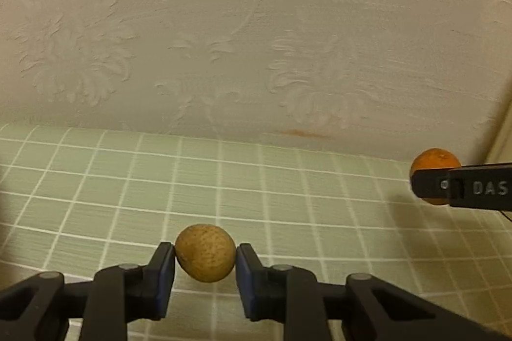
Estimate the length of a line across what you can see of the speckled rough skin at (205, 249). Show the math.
Physical size ≈ 2.5 cm
Edges: (205, 224), (205, 282)
Apparent size = 282 - 224 = 58 px
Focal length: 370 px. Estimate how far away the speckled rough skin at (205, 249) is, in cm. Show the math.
Depth = focal length · physical size / apparent size = 370 · 2.5 / 58 = 15.9 cm
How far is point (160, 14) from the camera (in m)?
0.315
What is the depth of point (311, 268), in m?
0.240
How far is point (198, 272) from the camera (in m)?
0.147
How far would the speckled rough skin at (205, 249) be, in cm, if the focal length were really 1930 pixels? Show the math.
Depth = focal length · physical size / apparent size = 1930 · 2.5 / 58 = 83.2 cm
